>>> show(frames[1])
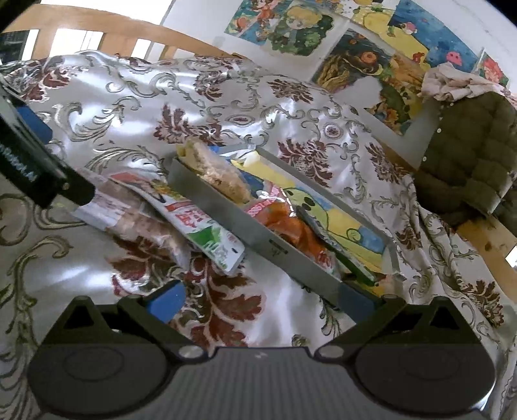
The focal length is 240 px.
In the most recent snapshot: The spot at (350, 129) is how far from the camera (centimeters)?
approx. 70.2 cm

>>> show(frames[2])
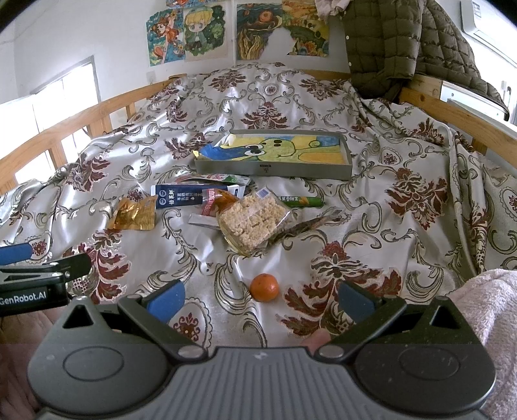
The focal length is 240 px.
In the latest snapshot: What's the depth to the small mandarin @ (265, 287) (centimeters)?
approx. 27.8 cm

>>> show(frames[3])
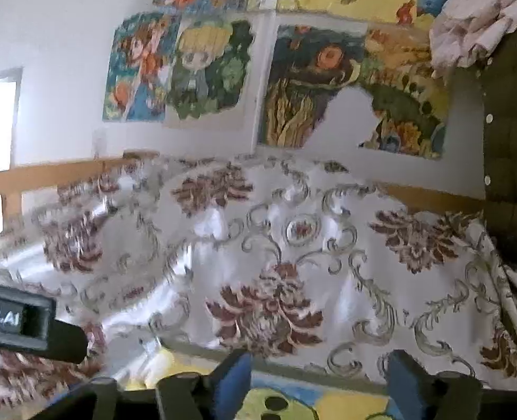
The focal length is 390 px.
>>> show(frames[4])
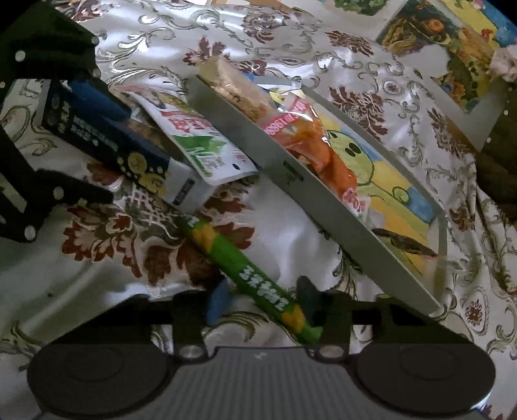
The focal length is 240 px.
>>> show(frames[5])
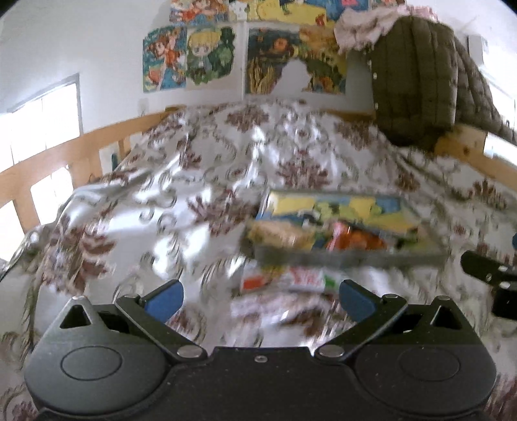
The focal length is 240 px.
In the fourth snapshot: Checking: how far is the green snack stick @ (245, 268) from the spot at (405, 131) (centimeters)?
approx. 54.9 cm

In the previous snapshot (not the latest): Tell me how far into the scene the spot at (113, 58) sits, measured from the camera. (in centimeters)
approx. 20.5 cm

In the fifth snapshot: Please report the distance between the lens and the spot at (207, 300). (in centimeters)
approx. 29.9 cm

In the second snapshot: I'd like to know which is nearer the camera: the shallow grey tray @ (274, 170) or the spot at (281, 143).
the shallow grey tray @ (274, 170)

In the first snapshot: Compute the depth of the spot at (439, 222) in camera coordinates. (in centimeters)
approx. 57.4 cm

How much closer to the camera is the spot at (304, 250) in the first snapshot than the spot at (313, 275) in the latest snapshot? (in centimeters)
6.3 cm

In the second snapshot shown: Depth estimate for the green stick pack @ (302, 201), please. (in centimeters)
approx. 44.2 cm

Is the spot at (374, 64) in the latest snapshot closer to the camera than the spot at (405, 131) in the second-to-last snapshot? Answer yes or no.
no

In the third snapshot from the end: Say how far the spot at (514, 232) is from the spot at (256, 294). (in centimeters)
approx. 52.0 cm

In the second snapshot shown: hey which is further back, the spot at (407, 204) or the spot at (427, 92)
the spot at (427, 92)

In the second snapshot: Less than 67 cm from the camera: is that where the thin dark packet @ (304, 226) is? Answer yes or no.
yes

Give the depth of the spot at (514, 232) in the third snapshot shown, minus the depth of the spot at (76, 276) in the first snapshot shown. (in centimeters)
52.7 cm

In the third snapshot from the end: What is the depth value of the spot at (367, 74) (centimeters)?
approx. 106.1 cm

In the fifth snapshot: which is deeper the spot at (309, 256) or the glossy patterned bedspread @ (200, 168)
the glossy patterned bedspread @ (200, 168)

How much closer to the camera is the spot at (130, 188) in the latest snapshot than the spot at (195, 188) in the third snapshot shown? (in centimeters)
37.1 cm

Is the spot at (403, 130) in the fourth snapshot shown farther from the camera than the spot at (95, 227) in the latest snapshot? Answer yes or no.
yes

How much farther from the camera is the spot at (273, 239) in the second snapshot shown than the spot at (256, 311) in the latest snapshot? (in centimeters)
11.7 cm

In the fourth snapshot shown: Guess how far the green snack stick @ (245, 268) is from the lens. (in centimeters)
approx. 15.5 cm

